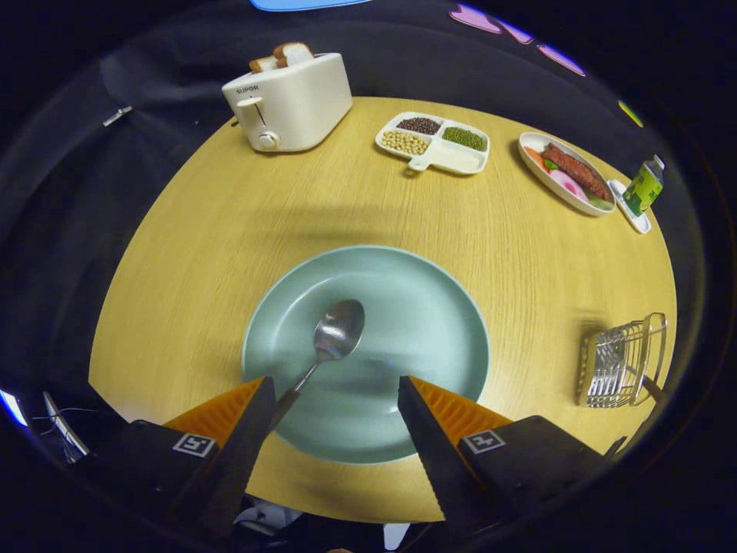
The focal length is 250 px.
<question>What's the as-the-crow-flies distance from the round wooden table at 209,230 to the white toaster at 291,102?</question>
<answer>Looks like 21.9 cm.</answer>
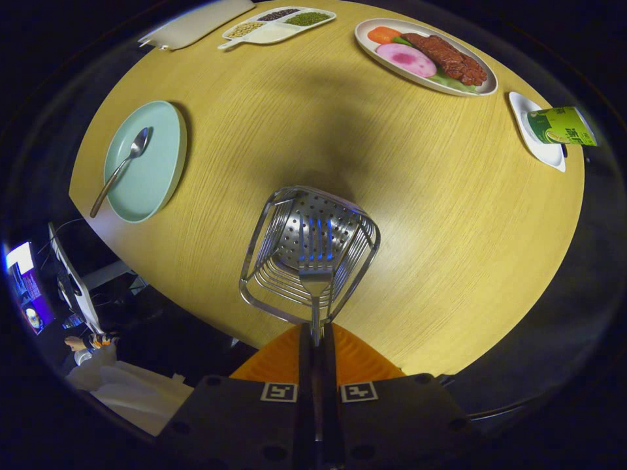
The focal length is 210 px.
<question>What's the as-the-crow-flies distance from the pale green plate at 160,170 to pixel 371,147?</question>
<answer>Looks like 26.7 cm.</answer>
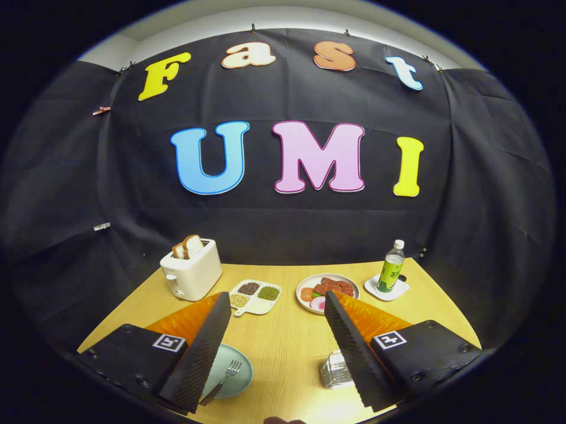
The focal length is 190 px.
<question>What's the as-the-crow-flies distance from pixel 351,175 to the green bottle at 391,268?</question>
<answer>Looks like 41.2 cm.</answer>
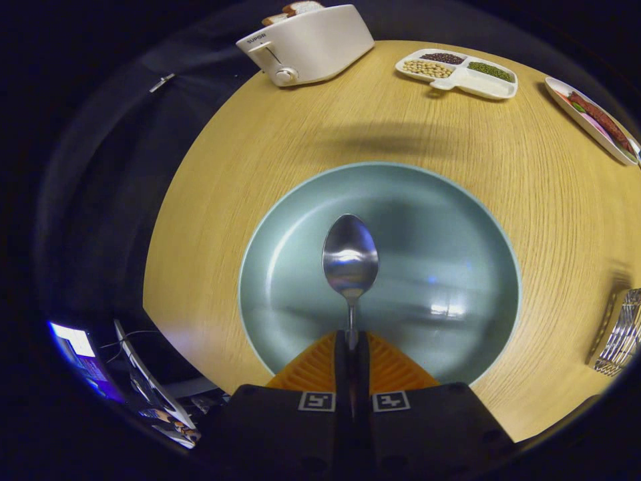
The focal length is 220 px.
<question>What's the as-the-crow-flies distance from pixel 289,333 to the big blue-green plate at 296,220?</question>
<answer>Looks like 10.5 cm.</answer>
